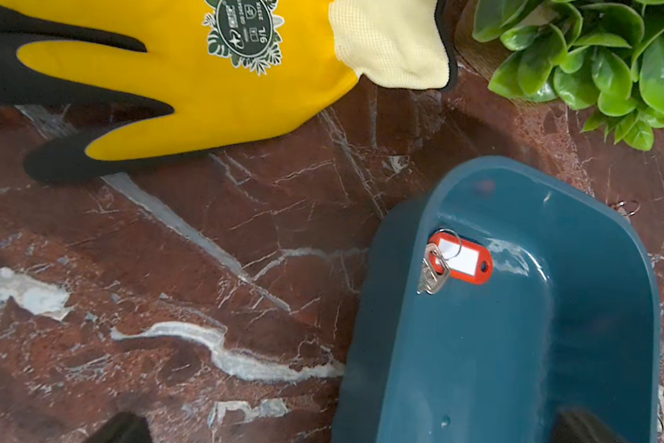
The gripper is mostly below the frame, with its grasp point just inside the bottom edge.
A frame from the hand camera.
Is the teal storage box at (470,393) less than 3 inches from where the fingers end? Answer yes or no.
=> No
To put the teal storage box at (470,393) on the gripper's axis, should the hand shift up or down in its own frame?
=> Down
